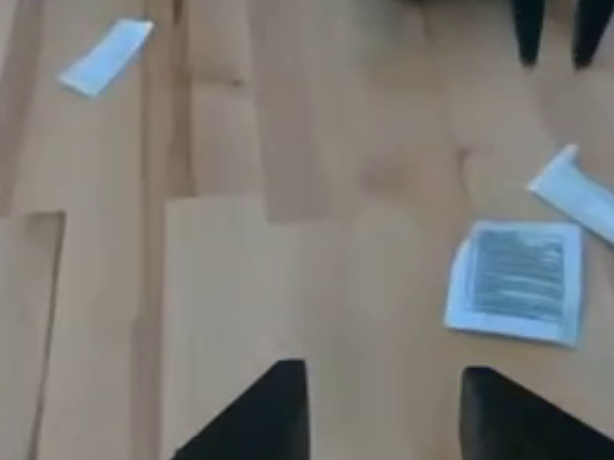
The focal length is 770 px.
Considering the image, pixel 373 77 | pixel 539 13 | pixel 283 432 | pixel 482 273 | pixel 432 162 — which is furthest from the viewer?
pixel 373 77

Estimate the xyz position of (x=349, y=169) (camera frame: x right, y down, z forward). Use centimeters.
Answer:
(1.9, -2.7, 34.7)

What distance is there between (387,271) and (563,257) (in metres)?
0.07

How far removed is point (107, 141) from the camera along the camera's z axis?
0.37m

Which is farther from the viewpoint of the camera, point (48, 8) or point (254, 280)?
point (48, 8)

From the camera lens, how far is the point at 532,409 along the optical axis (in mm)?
89

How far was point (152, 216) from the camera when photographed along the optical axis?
335 millimetres

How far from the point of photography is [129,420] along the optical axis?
0.899ft

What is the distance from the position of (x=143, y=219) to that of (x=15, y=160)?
7.6 cm

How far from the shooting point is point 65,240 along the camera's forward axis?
0.33 m

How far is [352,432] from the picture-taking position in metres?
0.27

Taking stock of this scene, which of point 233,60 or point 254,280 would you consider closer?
point 254,280

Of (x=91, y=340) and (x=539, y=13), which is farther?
(x=91, y=340)

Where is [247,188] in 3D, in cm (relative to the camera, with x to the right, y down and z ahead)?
(-2.6, -1.8, 34.3)

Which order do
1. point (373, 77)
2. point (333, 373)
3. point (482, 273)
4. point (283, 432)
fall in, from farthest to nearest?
point (373, 77) > point (482, 273) > point (333, 373) > point (283, 432)

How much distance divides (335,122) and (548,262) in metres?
0.12

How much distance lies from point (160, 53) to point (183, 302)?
6.29 inches

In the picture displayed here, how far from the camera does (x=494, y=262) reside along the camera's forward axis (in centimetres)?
30.8

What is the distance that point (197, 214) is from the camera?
0.34m

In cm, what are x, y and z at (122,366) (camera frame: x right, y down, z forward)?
(-7.0, 5.2, 28.9)

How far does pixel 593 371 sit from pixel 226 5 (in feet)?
0.91

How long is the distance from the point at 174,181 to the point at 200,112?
46 mm

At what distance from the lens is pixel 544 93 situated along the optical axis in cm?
37.4
